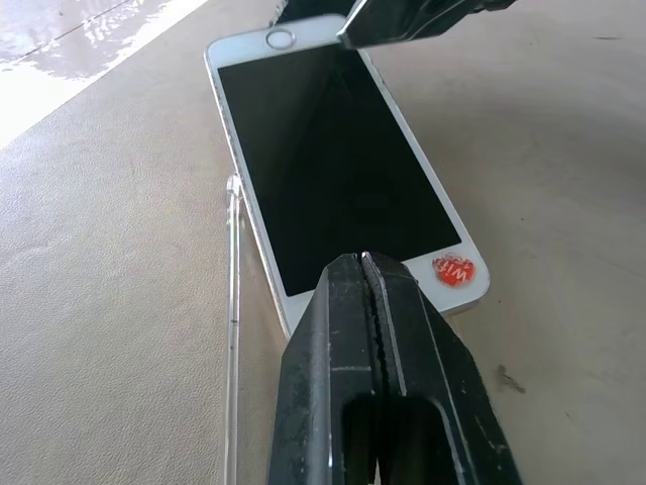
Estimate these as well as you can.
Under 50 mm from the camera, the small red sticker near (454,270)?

No.

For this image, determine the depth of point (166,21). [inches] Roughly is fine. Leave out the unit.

8

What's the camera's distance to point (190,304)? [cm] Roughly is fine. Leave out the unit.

11

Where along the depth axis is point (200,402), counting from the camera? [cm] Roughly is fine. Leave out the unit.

9

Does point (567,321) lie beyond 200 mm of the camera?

No.

